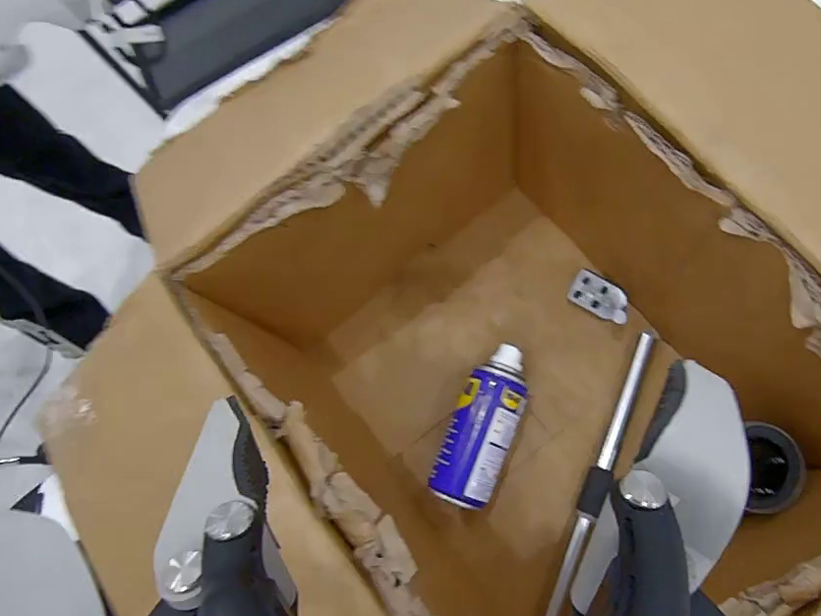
Input: Should a rope on the black grip be pulled rightwards to centre it in the frame?
Output: no
Input: A puck slides from the black grip horizontally toward the right border of the image. Will it go over the image's central vertical line?
Output: no
